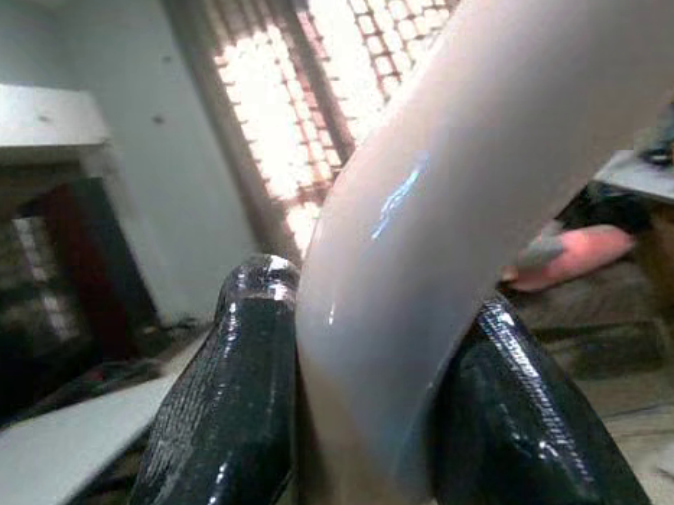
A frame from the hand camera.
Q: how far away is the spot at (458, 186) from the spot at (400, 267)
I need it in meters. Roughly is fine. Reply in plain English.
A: roughly 0.01 metres
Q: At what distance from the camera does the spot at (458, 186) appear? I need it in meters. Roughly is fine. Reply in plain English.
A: I'd say 0.06 metres.
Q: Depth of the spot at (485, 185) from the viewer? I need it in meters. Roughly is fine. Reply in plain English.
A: Roughly 0.06 metres.
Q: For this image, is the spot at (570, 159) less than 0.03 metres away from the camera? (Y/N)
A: N
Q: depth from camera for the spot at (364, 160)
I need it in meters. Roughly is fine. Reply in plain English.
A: 0.07 metres, roughly.
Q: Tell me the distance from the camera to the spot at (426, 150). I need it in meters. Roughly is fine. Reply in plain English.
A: Around 0.06 metres.
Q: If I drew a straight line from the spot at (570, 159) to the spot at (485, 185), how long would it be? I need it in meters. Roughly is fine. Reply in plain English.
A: ~0.01 metres
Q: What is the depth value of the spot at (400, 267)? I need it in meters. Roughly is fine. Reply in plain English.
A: The camera is 0.06 metres from the spot at (400, 267).
